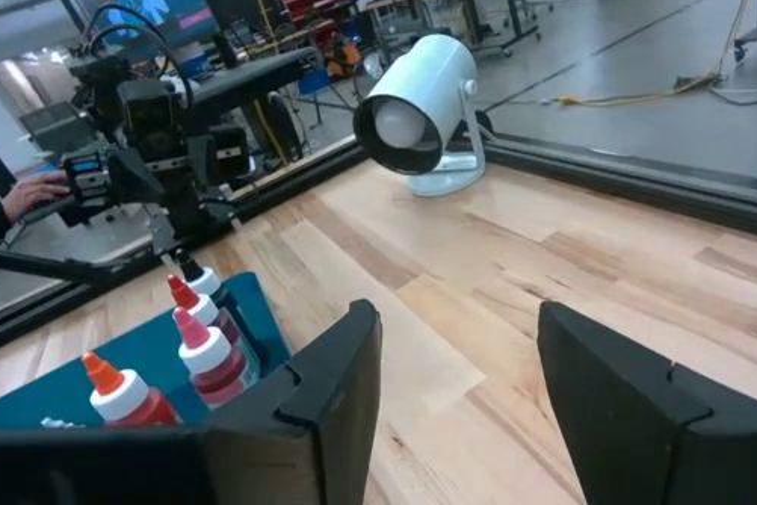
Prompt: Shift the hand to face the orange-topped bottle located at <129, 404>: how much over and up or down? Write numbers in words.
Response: Left by seventeen centimetres, down by thirteen centimetres

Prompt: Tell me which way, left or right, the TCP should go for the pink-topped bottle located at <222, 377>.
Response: Left

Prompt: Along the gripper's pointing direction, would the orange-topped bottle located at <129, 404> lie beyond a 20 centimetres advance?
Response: No

